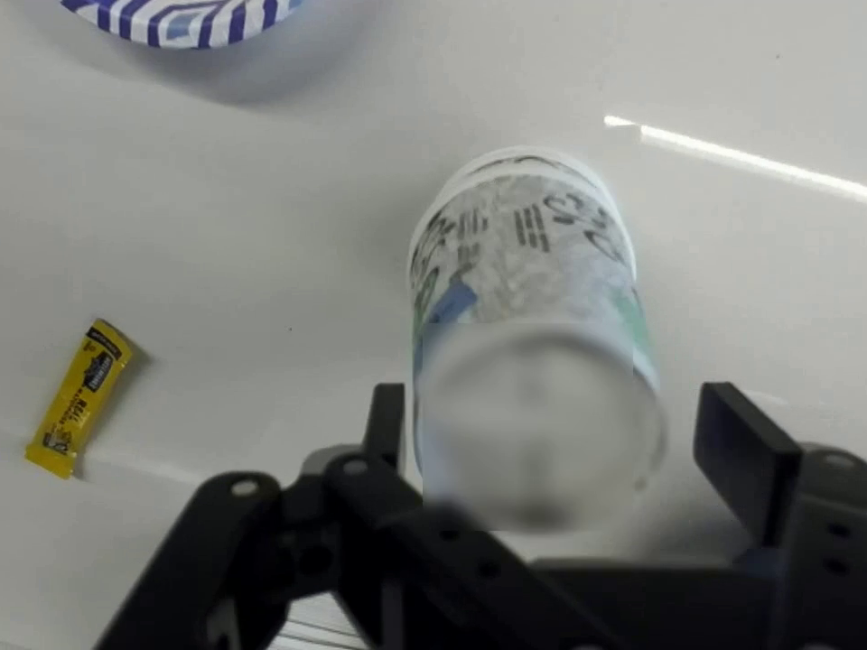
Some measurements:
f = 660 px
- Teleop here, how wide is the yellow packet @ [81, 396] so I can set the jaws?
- 2.7 centimeters
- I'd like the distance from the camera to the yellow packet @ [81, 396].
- 35.9 centimeters
